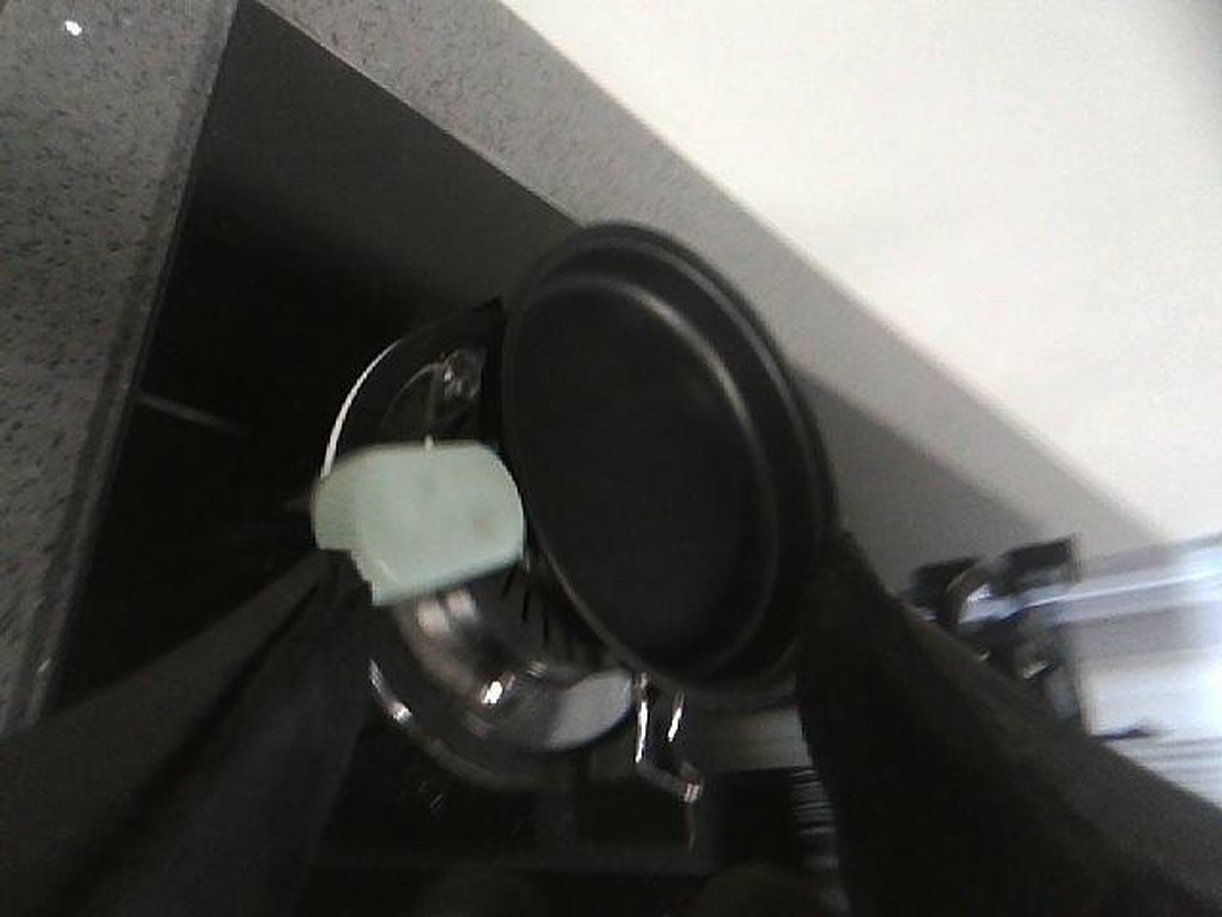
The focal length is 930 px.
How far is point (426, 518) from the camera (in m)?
0.208
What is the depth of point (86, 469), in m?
0.254
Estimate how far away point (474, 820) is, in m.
0.307
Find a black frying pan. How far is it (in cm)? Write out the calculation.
Pixel: (669, 463)
Opposite edges: (560, 246), (778, 696)
Size in the image = √((778 − 560)² + (696 − 246)²) = 500 px
Actual size ≈ 16.6 cm
Distance from the camera = focal length × actual size ÷ size in the image = 930 × 16.6 ÷ 500 = 30.9 cm
